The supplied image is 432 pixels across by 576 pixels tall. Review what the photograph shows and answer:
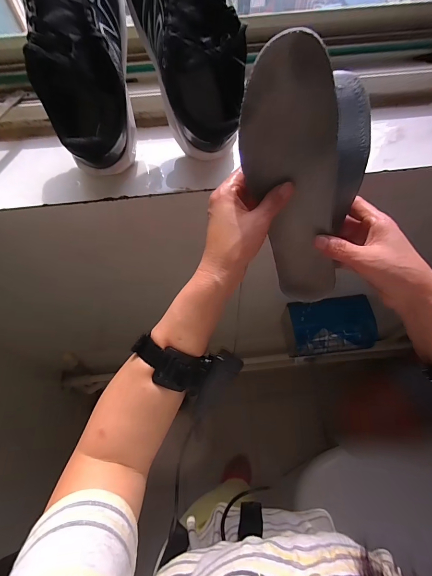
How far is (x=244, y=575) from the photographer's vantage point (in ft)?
0.714

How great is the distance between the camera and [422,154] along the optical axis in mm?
418

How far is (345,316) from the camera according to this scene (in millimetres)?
752

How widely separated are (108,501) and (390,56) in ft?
2.338

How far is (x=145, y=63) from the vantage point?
42.0cm

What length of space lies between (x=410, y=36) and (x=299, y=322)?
571 mm

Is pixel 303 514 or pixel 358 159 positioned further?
pixel 303 514

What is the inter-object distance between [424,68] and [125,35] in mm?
453

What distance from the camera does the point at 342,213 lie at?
0.330 m

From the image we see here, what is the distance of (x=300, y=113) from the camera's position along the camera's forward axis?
27.2 cm

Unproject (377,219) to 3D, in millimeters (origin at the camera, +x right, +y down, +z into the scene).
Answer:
(164, -69, 309)

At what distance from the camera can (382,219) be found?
0.308 meters

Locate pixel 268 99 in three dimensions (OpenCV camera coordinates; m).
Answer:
(0.046, -0.166, 0.268)

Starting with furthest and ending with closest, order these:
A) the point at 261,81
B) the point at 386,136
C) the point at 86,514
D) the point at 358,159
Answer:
the point at 386,136, the point at 358,159, the point at 261,81, the point at 86,514

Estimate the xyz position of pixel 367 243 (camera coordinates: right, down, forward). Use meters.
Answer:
(0.153, -0.045, 0.307)

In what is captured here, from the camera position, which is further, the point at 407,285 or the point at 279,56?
the point at 407,285

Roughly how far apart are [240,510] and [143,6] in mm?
664

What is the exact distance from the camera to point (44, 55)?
0.306 meters

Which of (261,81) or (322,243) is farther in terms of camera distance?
(322,243)

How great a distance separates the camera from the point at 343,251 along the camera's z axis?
30.3 centimetres

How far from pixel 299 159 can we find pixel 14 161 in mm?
398

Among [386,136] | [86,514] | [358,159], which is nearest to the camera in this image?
[86,514]

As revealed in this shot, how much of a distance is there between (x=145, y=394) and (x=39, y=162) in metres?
0.377
